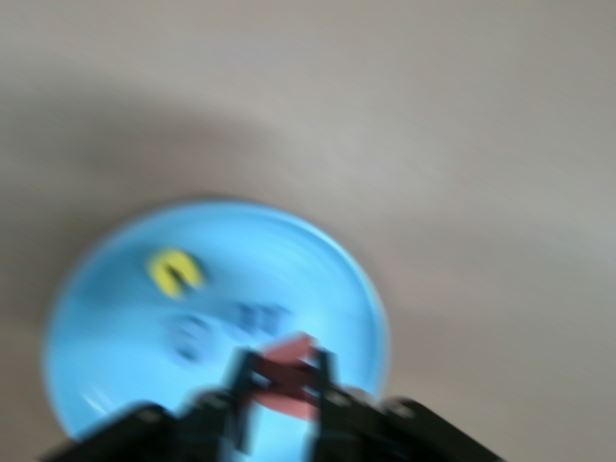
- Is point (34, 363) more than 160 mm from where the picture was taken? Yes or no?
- Yes.
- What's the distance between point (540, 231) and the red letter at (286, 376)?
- roughly 225 mm
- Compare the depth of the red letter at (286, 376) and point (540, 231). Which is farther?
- Point (540, 231), I'd say.
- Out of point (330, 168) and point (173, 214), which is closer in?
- Going with point (173, 214).
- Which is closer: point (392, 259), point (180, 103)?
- Point (180, 103) is nearer.
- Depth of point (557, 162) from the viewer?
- Around 261 mm.
